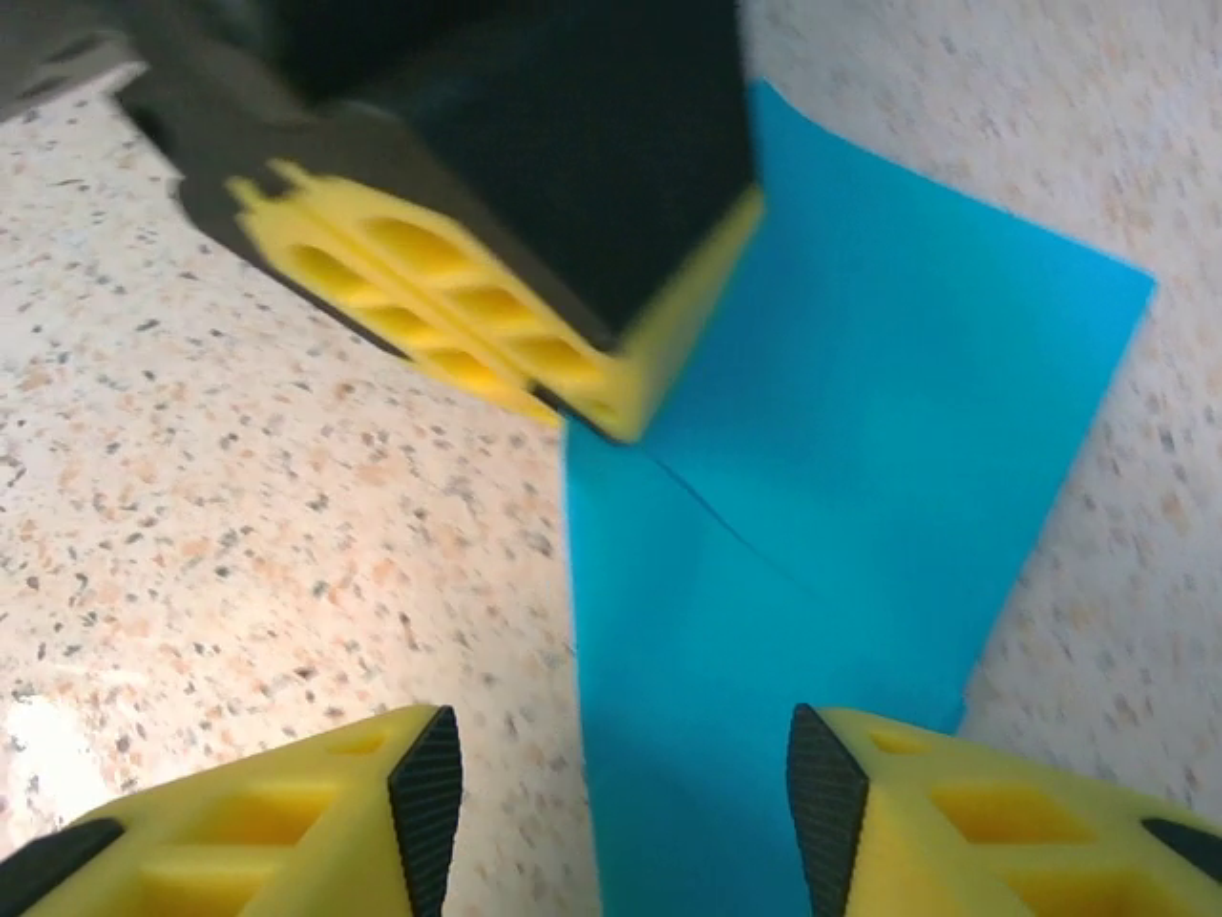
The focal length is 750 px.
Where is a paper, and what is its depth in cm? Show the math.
Pixel: (816, 530)
Endpoints: (568, 442), (980, 647)
Apparent size = √((980 - 568)² + (647 - 442)²) = 460 px
Physical size ≈ 8.9 cm
Distance from the camera = focal length · physical size / apparent size = 750 · 8.9 / 460 = 14.5 cm
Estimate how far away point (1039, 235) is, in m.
0.177
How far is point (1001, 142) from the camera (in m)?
0.191
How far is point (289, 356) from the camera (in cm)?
15.9
